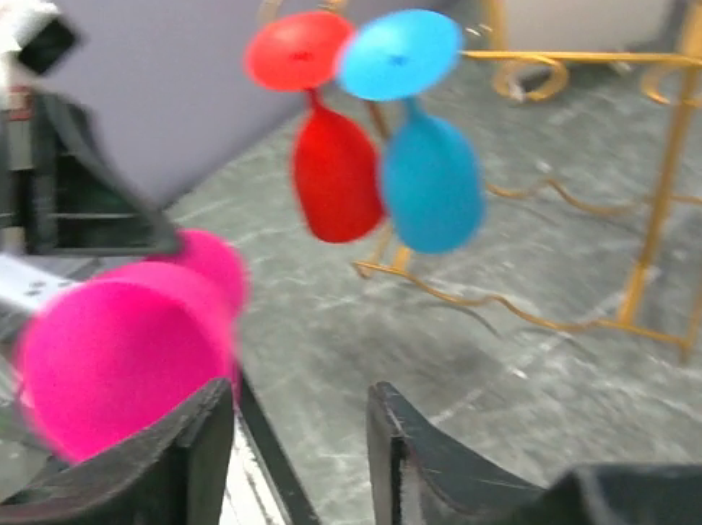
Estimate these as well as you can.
If the gold rack at pixel (695,56) were pushed a little toward the right edge of the frame, would it get farther from the centre? yes
If the pink bowl at pixel (133,341) were nudged toward the picture's centre line, which way would it travel, left or right? right
